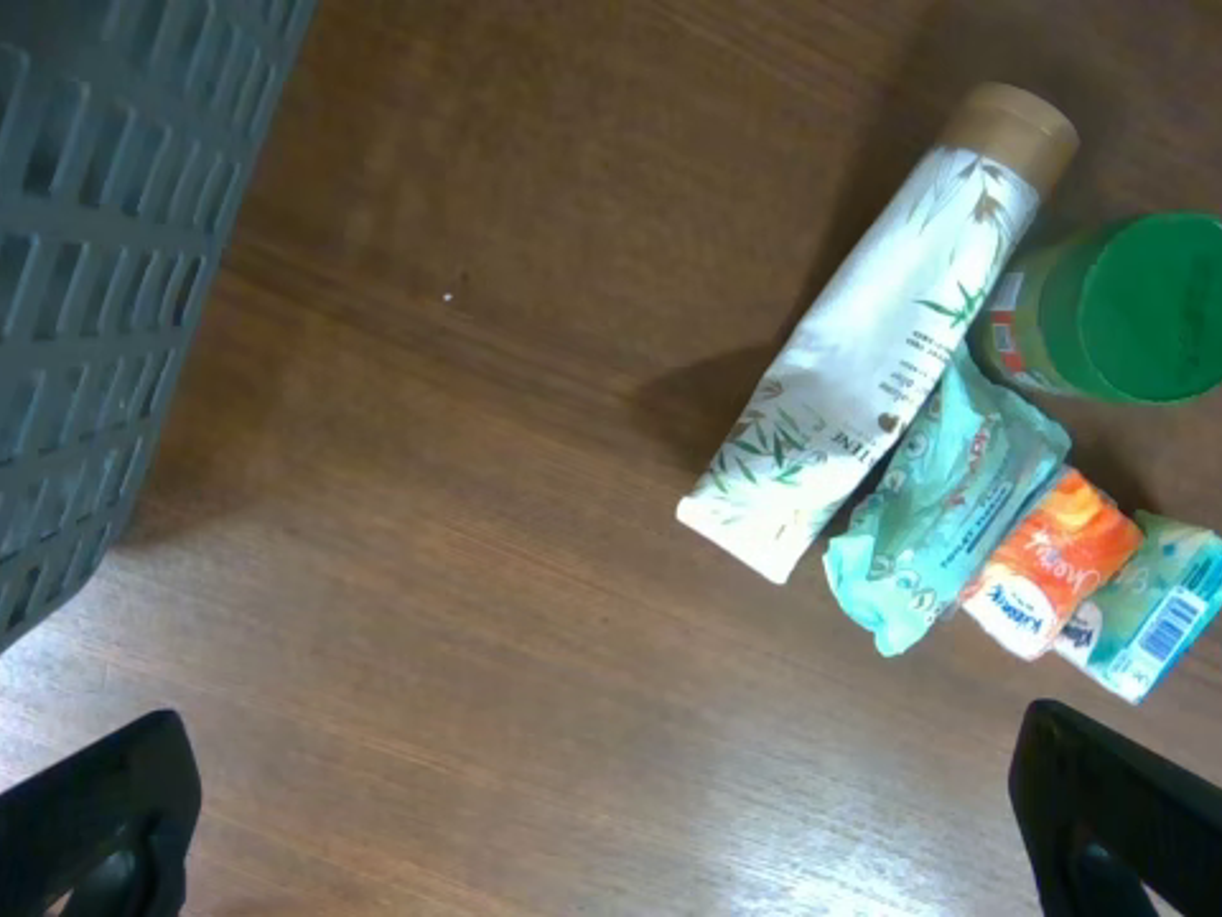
In the camera's frame, moving the lid at <1172, 291> to where the grey basket at <29, 131> is takes 31.4 cm left, 1.2 cm up and 10.7 cm back.
Vertical direction in the photo, the grey basket at <29, 131> to the blue-green packet at <1131, 632>: down.
The blue-green packet at <1131, 632> is placed, relative to the grey basket at <29, 131>, to the right in this shot.
toward the grey basket at <29, 131>, the camera-relative depth direction for the blue-green packet at <1131, 632>: closer
